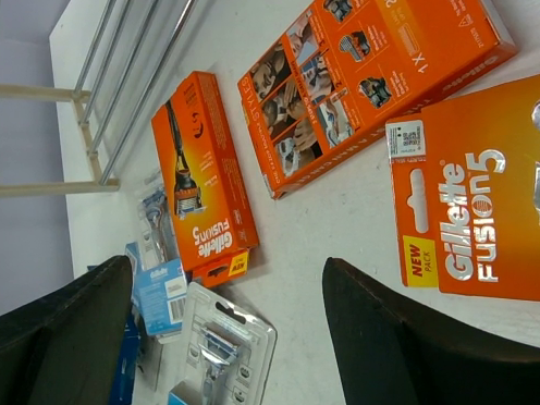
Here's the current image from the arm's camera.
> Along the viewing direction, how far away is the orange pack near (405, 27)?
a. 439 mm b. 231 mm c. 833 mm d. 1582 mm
b
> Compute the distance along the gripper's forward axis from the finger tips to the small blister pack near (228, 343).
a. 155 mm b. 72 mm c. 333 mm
b
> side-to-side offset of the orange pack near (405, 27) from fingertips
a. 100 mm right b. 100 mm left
a
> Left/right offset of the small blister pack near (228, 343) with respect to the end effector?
4 mm right
